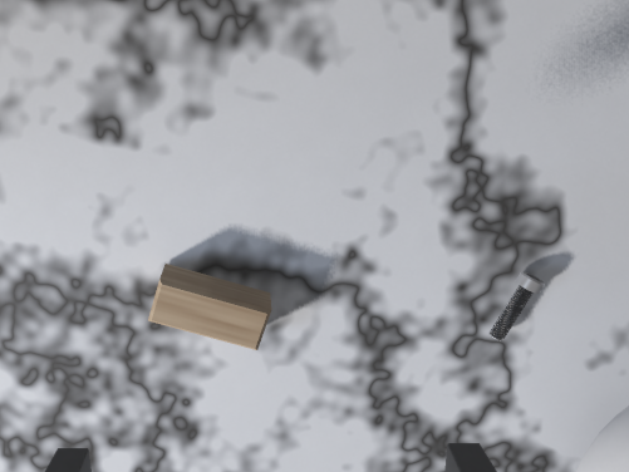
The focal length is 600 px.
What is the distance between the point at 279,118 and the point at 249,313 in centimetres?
6.9

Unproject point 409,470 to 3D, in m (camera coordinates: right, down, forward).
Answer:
(0.040, 0.099, 0.263)

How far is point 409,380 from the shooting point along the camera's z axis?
249mm

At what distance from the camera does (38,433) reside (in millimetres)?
240

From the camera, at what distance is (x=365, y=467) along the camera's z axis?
0.856 ft

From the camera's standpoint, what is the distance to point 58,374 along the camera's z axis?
23.3 centimetres

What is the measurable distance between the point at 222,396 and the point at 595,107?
0.174 meters

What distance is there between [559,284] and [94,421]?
0.191 metres

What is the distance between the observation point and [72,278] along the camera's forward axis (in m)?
0.220

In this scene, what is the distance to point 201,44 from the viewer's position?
0.199 metres

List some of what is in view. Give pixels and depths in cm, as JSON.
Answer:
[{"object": "bolt", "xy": [516, 304], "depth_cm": 23.5}, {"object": "block", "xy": [211, 306], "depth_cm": 21.1}]

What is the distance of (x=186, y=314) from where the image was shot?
0.211 metres

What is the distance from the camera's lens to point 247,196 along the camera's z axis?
0.217 m

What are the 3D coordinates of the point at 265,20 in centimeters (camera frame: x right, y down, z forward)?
(-1.6, -7.1, 19.9)

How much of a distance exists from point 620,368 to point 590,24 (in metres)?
0.134
